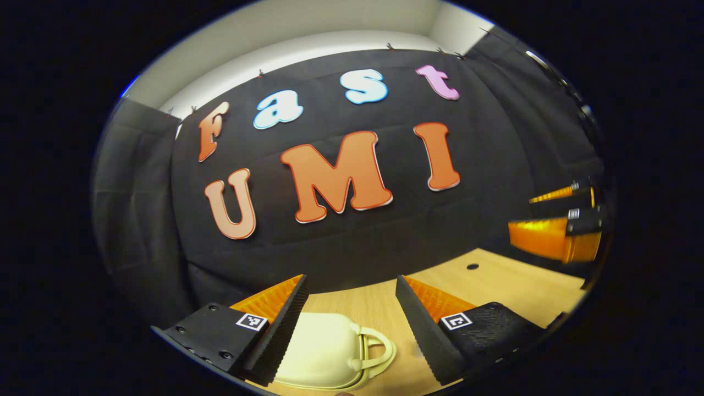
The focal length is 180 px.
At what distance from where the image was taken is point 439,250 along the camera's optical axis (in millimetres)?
558

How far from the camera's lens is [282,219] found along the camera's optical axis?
0.534 m

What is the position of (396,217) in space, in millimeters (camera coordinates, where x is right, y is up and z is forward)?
(141, -58, 536)

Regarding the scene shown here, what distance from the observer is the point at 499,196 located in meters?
0.559

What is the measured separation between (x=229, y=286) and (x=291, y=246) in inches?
17.32

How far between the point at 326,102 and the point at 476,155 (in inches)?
23.30

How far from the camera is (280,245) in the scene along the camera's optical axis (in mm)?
542

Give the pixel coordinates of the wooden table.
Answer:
(512,282)

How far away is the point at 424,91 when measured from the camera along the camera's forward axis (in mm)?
502

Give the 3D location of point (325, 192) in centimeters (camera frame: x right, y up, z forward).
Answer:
(-7.7, 2.8, 51.2)

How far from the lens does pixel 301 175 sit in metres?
0.507

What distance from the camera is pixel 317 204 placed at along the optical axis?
1.693 feet

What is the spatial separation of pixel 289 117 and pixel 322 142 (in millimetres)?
158

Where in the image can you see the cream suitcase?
(324, 352)

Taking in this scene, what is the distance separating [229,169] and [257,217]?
0.226m

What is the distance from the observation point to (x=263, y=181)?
0.522 metres
